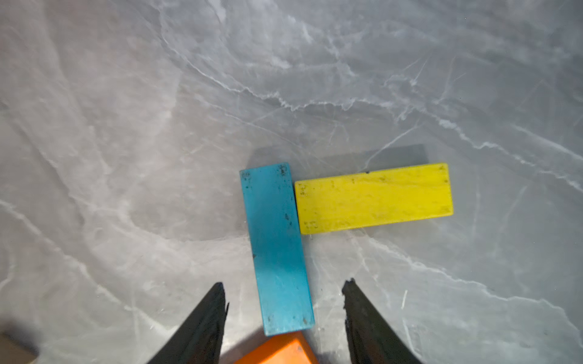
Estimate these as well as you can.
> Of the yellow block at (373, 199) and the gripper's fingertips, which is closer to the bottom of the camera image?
The gripper's fingertips.
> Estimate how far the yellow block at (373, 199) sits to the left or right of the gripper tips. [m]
0.051 meters to the right.
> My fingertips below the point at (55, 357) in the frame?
No.
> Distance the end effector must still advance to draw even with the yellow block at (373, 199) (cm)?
3.9 centimeters.
